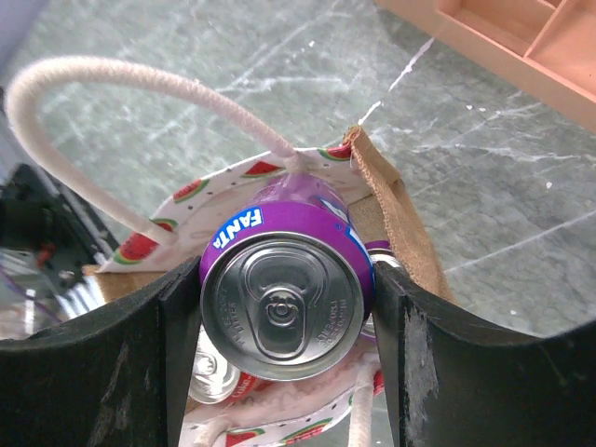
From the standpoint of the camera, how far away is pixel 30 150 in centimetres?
16.1

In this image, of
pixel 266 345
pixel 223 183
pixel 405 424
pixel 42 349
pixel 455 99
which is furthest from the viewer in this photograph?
pixel 455 99

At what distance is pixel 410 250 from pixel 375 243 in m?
0.030

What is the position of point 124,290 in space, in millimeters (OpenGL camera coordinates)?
(-128, -49, -258)

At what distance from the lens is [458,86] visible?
1.076 feet

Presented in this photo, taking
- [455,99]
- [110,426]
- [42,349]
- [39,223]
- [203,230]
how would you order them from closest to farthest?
[42,349] < [110,426] < [203,230] < [455,99] < [39,223]

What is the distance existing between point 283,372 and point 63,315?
0.457 m

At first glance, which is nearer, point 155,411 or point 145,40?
point 155,411

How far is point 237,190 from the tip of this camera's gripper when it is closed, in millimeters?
123

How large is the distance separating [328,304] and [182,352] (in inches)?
1.92

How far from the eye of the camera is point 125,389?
0.078 meters

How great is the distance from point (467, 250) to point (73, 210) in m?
0.472

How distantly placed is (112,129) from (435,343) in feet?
1.641

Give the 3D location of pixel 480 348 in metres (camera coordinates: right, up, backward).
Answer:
(0.027, -0.020, -0.056)

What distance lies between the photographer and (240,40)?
41.3 centimetres

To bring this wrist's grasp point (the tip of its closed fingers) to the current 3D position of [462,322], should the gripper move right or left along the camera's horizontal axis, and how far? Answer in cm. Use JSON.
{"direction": "right", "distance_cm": 3.8}

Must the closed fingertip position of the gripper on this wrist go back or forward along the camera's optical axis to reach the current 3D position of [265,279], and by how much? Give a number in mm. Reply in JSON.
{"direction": "back", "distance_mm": 28}

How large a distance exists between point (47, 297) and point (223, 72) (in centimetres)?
37.1

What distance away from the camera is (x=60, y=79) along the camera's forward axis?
138mm

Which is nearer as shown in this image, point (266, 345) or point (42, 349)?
point (42, 349)

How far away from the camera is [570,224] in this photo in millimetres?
289

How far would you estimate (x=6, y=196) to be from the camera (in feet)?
1.650

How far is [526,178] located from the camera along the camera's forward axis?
30.2 cm

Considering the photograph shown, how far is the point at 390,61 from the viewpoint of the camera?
35.1 cm

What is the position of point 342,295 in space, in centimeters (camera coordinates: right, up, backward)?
(1.3, -2.5, -12.3)

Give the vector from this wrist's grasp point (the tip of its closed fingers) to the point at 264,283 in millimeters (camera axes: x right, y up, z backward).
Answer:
(-10, -4, 27)
